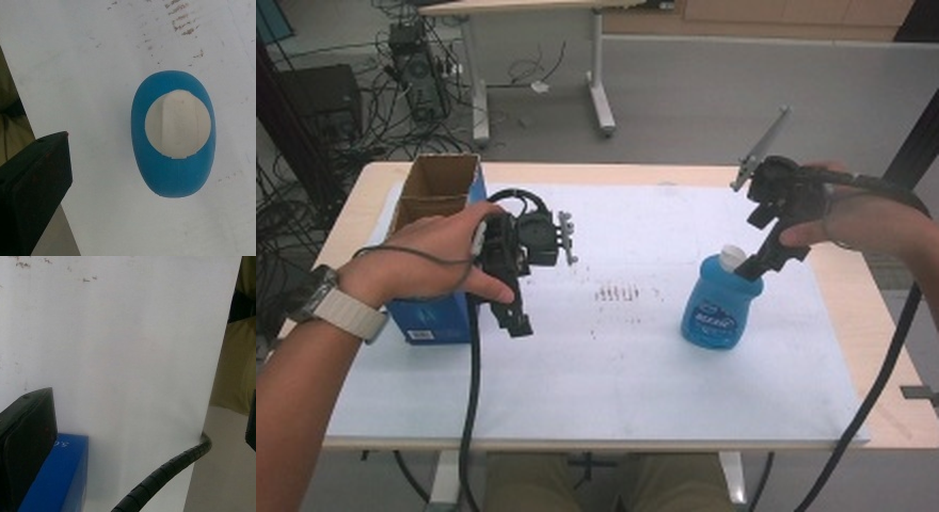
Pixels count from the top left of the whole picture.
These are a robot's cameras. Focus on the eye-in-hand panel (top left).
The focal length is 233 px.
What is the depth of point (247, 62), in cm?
30.2
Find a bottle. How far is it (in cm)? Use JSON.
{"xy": [174, 173], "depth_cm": 13.5}
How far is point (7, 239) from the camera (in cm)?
6.1
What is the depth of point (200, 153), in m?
0.132
